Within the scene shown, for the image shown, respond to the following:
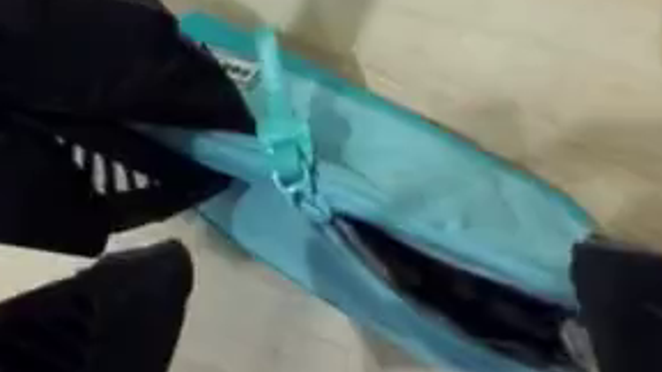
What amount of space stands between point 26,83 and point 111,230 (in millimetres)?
58

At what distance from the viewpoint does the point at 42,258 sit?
412 millimetres

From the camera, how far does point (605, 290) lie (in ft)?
0.534

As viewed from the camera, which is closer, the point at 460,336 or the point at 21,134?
the point at 21,134

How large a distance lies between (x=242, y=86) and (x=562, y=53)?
0.451ft

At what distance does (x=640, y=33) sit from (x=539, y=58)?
0.043 metres

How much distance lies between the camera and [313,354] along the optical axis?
1.247 feet

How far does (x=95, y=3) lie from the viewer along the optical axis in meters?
0.255

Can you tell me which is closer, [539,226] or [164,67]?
[164,67]

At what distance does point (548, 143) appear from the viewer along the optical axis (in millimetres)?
359

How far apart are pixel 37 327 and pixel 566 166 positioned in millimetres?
257

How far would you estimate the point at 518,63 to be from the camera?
0.363m

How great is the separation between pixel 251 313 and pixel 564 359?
0.152 m

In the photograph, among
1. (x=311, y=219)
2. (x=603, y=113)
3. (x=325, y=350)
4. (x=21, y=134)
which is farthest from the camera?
(x=325, y=350)

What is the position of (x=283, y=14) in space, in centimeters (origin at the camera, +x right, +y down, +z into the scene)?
(-2.1, -7.8, 38.9)

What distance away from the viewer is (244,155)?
0.298 metres

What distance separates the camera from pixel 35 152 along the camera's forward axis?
0.263 meters

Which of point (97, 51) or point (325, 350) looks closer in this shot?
point (97, 51)

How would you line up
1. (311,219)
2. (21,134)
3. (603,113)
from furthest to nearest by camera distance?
1. (603,113)
2. (311,219)
3. (21,134)

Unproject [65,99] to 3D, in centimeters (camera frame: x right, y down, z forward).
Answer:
(-8.1, -2.6, 26.2)

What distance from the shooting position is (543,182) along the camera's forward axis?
346mm

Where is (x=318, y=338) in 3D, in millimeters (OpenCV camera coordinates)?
(-5, 69, 380)

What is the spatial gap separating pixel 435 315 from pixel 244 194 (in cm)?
8.9
